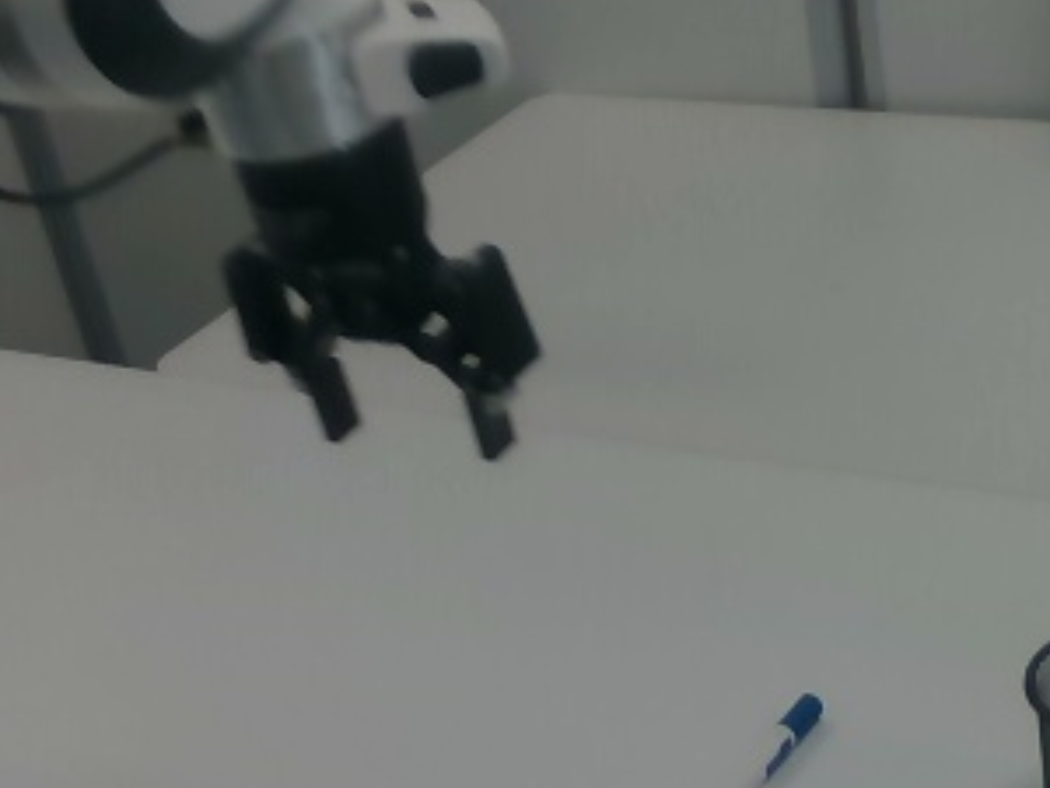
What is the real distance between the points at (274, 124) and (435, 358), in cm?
13.1
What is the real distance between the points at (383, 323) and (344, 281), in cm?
2.7
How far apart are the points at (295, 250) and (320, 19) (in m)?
0.107
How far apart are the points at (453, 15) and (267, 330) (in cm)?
18.8
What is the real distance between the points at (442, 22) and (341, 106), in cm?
5.8
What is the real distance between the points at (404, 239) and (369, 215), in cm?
2.2
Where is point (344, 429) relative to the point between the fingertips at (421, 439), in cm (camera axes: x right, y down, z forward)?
-4.0, -0.6, 1.6
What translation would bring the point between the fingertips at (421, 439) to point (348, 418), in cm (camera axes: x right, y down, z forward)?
-3.9, -1.1, 1.7
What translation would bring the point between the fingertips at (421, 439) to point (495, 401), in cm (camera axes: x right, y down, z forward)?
4.2, -1.5, -4.7
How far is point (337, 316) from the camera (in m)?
0.976
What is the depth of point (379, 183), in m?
0.913
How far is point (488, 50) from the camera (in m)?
0.901
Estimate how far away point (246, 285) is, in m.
0.988
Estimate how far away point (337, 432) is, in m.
1.032
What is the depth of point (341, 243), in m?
0.917
